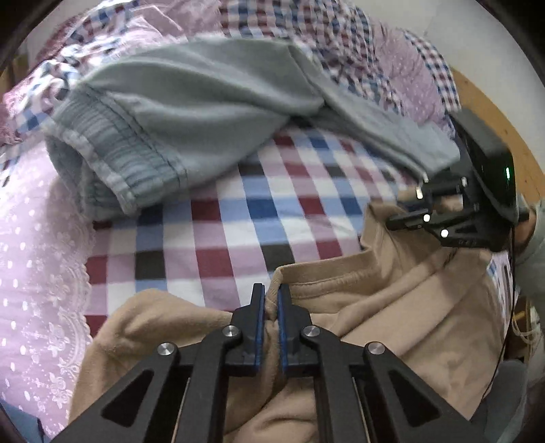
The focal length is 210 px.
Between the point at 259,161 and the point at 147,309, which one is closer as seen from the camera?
the point at 147,309

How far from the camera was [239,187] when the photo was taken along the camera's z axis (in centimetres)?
19.0

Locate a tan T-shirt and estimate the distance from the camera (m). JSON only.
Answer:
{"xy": [391, 306], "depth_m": 0.137}

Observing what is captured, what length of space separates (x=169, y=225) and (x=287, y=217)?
10.1 cm

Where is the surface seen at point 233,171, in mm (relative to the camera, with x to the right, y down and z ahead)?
(-35, -63, 196)

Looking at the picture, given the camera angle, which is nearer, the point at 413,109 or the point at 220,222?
the point at 220,222

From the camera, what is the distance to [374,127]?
0.876 feet

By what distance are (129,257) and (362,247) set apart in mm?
202

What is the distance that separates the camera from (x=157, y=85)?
0.13m

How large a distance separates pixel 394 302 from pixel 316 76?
11.68 inches

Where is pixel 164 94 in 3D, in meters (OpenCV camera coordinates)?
(-0.090, -0.122, 0.133)

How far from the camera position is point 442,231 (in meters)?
0.17

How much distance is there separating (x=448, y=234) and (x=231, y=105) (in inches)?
10.15

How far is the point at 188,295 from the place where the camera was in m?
0.13

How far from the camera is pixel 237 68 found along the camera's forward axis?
0.18 m

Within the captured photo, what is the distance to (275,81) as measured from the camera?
0.21m

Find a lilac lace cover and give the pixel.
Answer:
[30,272]

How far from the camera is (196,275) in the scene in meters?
0.14

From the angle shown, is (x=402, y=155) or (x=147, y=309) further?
(x=402, y=155)
